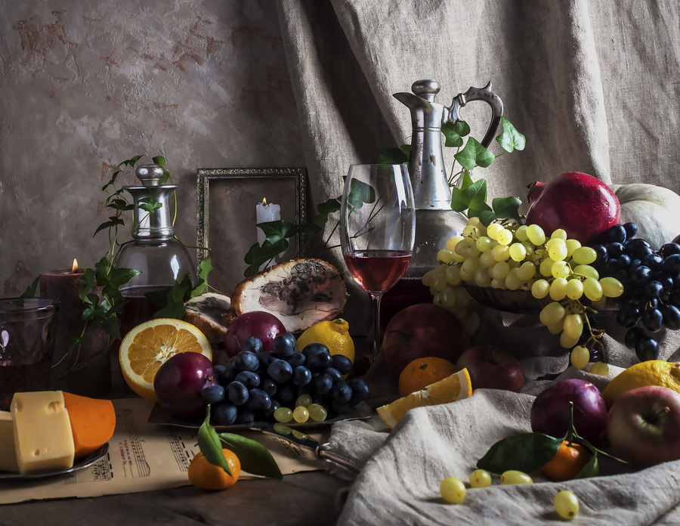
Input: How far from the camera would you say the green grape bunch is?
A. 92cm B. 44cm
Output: A. 92cm
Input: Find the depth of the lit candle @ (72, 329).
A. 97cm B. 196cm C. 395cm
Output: A. 97cm
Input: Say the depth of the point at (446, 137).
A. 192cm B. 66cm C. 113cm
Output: C. 113cm
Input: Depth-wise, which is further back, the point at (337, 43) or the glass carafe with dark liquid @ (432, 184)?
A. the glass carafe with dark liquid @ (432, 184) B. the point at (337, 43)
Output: B. the point at (337, 43)
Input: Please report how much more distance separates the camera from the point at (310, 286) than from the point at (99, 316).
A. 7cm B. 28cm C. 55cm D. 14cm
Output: D. 14cm
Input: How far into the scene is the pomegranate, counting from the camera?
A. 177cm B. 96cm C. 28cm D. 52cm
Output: B. 96cm
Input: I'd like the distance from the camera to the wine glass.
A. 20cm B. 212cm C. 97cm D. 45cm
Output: C. 97cm
